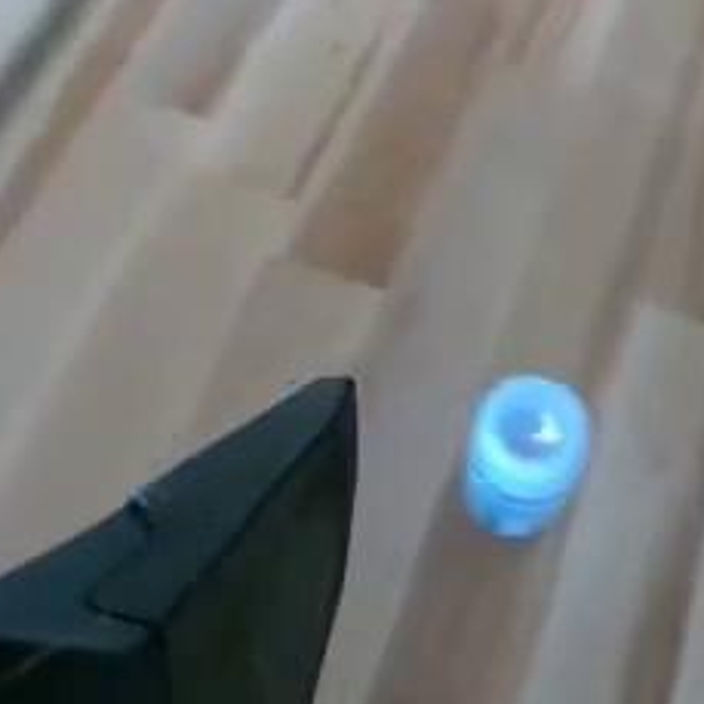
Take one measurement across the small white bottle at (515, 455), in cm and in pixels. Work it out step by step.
True size ≈ 3.3 cm
Edges: (468, 445), (582, 470)
Apparent size = √((582 - 468)² + (470 - 445)²) = 117 px
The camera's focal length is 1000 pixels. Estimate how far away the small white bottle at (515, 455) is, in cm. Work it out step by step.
Distance from the camera = focal length × true size / apparent size = 1000 × 3.3 / 117 = 28.2 cm
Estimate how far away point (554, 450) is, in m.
0.276
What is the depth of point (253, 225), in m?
0.368
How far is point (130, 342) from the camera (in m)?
0.343
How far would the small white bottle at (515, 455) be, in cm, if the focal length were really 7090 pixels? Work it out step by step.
Distance from the camera = focal length × true size / apparent size = 7090 × 3.3 / 117 = 200.0 cm
